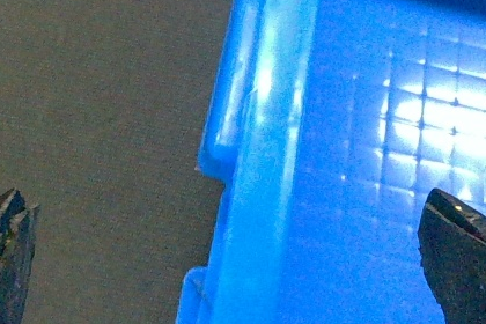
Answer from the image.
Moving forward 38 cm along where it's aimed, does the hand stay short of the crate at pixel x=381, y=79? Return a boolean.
False
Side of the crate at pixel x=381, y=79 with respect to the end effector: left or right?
Right
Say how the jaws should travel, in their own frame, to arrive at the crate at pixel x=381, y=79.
11.8 cm right, 7.0 cm down and 19.3 cm forward
